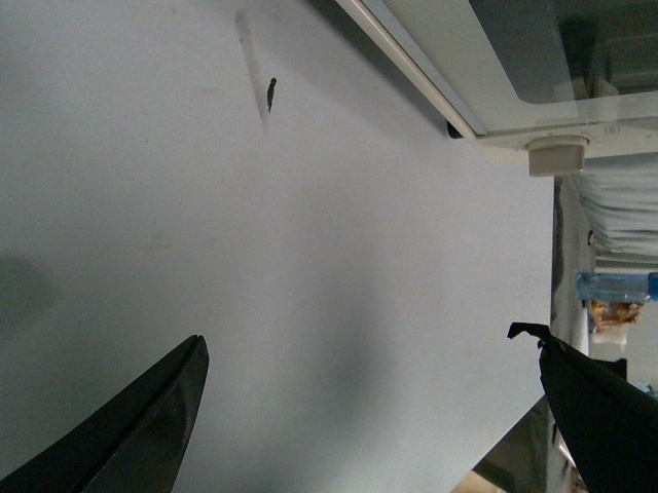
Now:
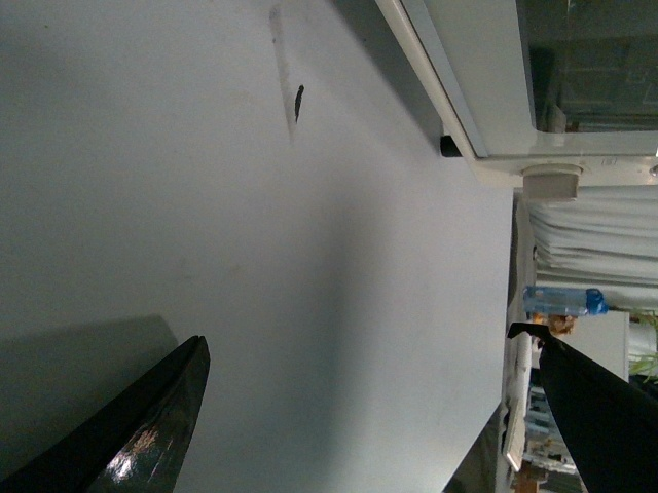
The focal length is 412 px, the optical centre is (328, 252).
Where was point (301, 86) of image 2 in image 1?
[273, 79]
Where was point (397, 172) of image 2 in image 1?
[394, 155]
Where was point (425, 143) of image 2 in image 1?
[427, 125]
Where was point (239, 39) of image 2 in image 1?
[203, 41]
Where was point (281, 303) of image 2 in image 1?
[262, 276]
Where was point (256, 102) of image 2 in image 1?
[225, 96]
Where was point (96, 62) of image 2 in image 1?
[66, 71]
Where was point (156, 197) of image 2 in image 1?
[129, 181]
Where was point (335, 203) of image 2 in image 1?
[319, 186]
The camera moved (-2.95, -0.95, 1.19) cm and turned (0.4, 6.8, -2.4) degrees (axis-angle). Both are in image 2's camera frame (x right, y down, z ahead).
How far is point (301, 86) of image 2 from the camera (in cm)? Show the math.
Match in image 1: (273, 79)
Lens distortion: small
Corrected for the turn = (273, 79) rotated by (-0.4, -6.8, 2.4) degrees = (230, 75)
Disparity in x = 230 − 301 = -71 px
Pixels from centre = 230 − 328 = -98 px
Depth = (focal length × move right − pixels from centre × move ahead) / disparity = (412 × (-2.95) − (-98) × 1.19) / (-71) = (-1215.4 − (-116.62)) / (-71) = -1098.78 / (-71) = 15.5 cm
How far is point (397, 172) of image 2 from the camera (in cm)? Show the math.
Match in image 1: (394, 155)
Lens distortion: small
Corrected for the turn = (394, 155) rotated by (-0.4, -6.8, 2.4) degrees = (348, 161)
Disparity in x = 348 − 397 = -49 px
Pixels from centre = 348 − 328 = 20 px
Depth = (focal length × move right − pixels from centre × move ahead) / disparity = (412 × (-2.95) − 20 × 1.19) / (-49) = (-1215.4 − 23.8) / (-49) = -1239.2 / (-49) = 25.3 cm
